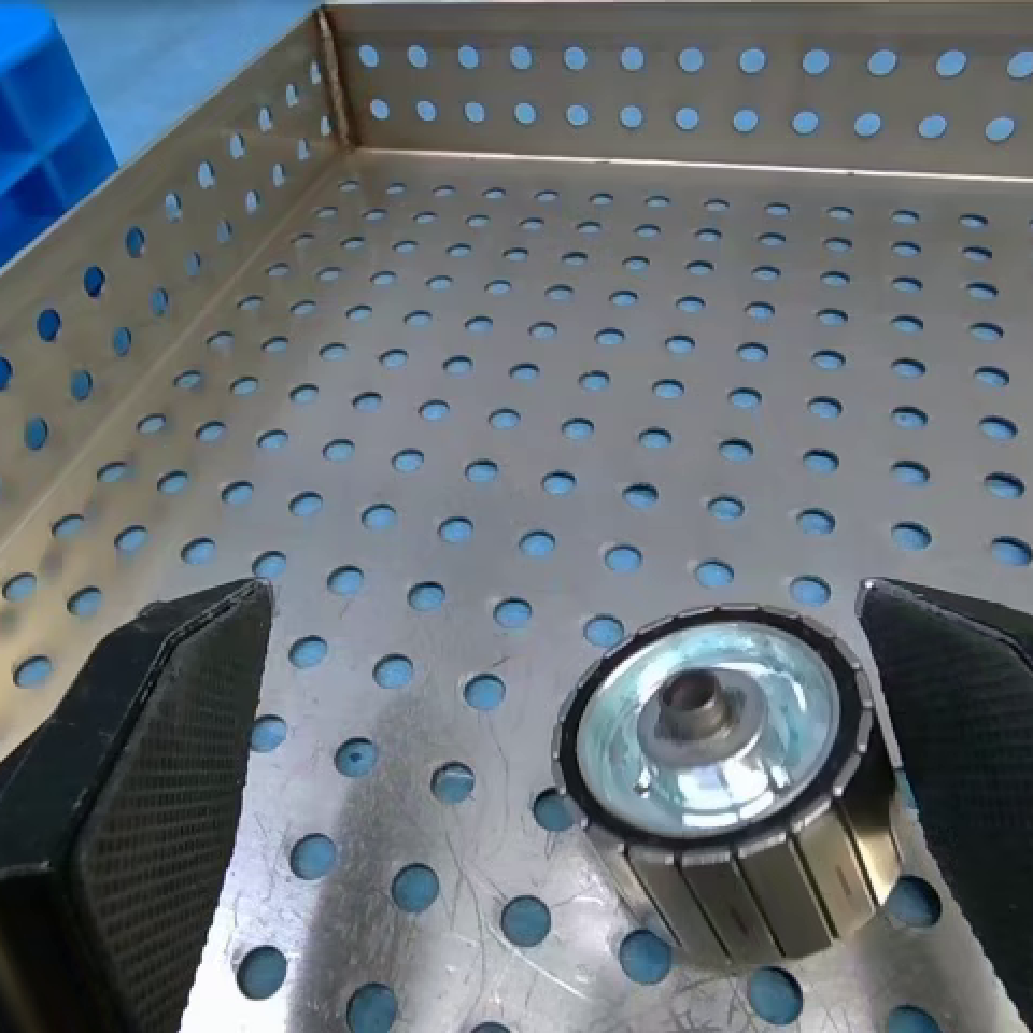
Side to side, the width of the unmarked metal roller at pixel x=722, y=765 is about 3.4 centimeters.
